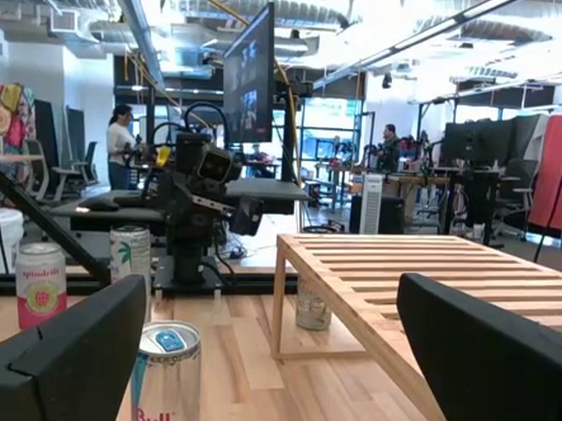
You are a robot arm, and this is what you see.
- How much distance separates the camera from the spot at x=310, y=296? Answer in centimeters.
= 65.3
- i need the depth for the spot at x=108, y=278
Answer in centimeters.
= 71.7
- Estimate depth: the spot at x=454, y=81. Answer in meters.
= 5.587
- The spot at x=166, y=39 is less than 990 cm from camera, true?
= yep
